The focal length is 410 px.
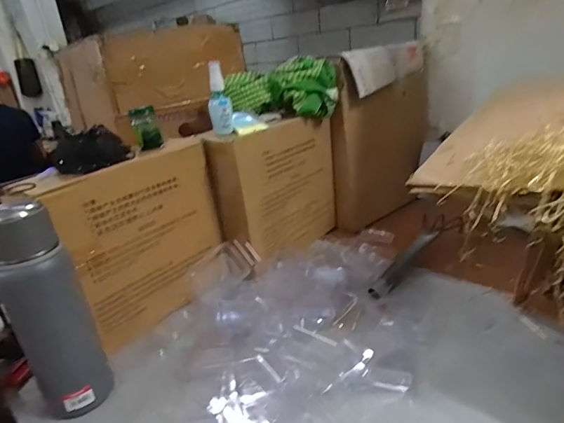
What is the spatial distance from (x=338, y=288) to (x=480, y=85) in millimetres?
651

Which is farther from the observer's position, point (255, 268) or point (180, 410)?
point (255, 268)

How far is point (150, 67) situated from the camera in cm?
82.2

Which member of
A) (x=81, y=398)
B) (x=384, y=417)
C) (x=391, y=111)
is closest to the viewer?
(x=384, y=417)

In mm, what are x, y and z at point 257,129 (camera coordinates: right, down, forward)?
(-43, -144, 715)

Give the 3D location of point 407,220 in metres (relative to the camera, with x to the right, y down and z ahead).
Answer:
(0.305, 0.023, 0.983)

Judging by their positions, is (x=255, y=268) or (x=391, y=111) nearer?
(x=255, y=268)

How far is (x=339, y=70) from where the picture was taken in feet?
2.677

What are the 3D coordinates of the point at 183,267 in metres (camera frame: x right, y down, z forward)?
(-0.173, 0.098, 0.715)

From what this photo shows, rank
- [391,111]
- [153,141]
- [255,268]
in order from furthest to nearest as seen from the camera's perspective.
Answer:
[391,111], [255,268], [153,141]

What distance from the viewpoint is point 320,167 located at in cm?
86.1

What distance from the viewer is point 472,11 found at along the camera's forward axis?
928mm

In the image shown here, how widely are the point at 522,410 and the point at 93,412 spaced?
517 millimetres

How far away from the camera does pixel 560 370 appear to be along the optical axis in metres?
0.495

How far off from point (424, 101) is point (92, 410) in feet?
3.171

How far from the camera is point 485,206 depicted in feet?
1.518

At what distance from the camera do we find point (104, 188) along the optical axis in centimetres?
57.9

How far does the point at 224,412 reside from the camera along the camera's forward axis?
19.06 inches

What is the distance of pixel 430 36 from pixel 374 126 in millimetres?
315

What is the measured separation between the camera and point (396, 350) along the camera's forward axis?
1.824 feet

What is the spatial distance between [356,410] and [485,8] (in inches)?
35.03

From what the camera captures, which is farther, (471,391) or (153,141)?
(153,141)

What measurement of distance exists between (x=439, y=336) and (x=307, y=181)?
0.393 m
